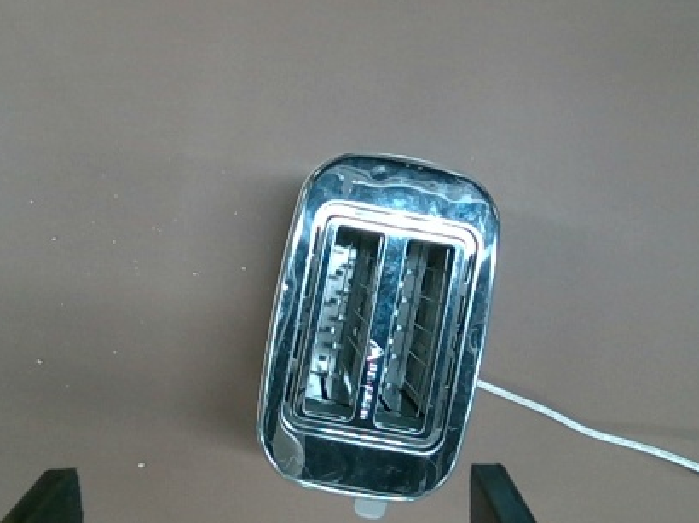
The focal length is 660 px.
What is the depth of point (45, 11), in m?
0.649
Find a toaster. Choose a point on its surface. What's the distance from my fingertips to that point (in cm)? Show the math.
Where the fingertips would meet: at (275, 477), depth ≈ 16.4 cm
Toaster: at (379, 321), depth ≈ 47.5 cm
Forward = object depth − fingertip depth = 47.5 − 16.4 = 31.1 cm
Right of the fingertips ≈ 5.4 cm
Down from the fingertips ≈ 0.0 cm
Distance = √(forward² + right² + down²) = √(31.1² + 5.4² + 0.0²) = 31.6 cm
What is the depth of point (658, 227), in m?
0.668
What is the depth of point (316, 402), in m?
0.491
